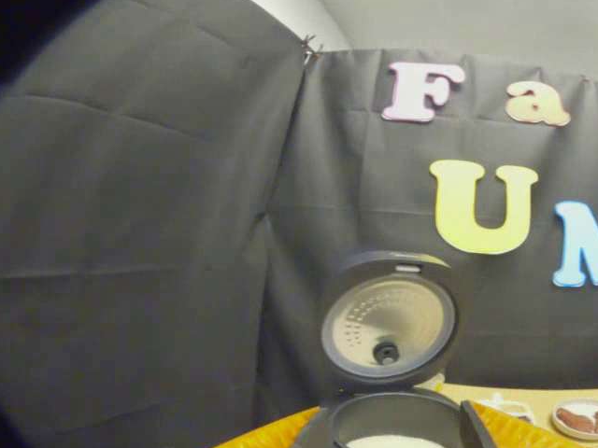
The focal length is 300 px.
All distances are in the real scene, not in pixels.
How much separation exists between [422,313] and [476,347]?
0.538m

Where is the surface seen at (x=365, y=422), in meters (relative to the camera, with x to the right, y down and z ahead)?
(0.078, 0.353, 0.366)

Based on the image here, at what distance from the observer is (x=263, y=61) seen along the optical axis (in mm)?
1011

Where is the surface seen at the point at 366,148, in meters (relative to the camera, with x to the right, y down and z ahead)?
(0.217, -0.297, 0.982)

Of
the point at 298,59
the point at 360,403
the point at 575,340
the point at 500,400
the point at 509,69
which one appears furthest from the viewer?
the point at 298,59

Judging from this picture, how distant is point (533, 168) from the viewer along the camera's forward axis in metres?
0.741

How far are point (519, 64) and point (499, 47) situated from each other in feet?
4.571

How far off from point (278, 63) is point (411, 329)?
1190 millimetres

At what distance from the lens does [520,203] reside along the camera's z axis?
72.7cm

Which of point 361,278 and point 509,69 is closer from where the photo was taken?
point 361,278

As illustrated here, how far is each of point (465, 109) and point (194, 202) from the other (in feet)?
3.138

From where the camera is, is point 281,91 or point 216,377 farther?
point 281,91

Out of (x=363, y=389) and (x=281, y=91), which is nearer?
(x=363, y=389)

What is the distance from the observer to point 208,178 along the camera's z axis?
2.826 ft

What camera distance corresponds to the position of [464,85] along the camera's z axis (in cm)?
91.2

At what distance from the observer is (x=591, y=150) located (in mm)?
648

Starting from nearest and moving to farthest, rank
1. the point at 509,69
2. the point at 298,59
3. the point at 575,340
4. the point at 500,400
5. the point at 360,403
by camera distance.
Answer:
the point at 360,403
the point at 500,400
the point at 575,340
the point at 509,69
the point at 298,59

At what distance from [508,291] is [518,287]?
0.112ft

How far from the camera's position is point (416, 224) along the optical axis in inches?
33.72

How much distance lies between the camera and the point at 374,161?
96.1 centimetres

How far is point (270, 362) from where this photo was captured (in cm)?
97.1

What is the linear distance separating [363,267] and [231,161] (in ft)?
2.254

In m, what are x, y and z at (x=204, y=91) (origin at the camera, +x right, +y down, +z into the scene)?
(-0.333, -0.464, 0.827)
